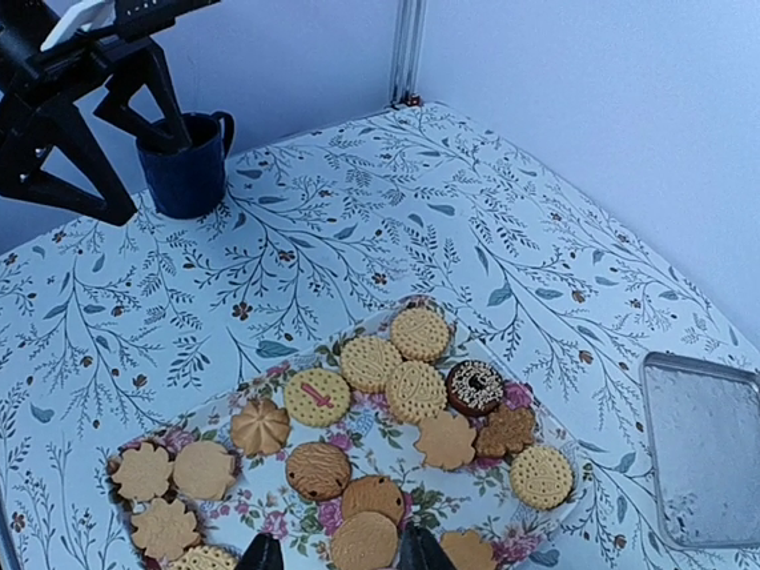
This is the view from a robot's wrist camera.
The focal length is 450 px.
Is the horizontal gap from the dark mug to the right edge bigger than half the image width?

yes

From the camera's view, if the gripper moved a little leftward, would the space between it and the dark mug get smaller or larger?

smaller

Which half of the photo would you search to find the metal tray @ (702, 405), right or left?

right

